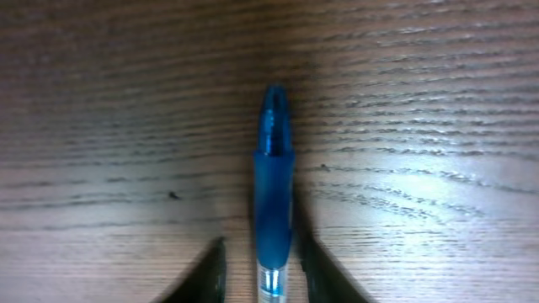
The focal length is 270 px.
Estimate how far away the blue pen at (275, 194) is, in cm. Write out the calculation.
Actual size ≈ 1.0 cm
Endpoints: (254, 194), (290, 194)
Apparent size = 290 - 254 = 36 px
Distance from the camera = focal length · actual size / apparent size = 270 · 1.0 / 36 = 7.5 cm
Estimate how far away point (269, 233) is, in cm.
8.1
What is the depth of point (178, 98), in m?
0.078
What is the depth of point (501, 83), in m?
0.068
